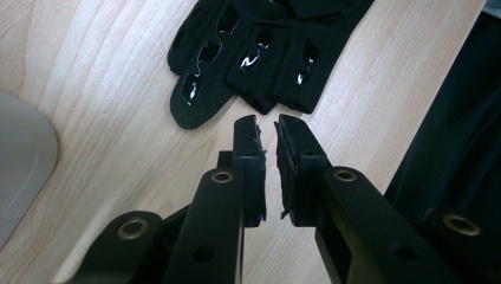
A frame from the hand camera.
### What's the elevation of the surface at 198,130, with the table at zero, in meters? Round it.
0.00 m

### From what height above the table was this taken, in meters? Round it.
0.17 m

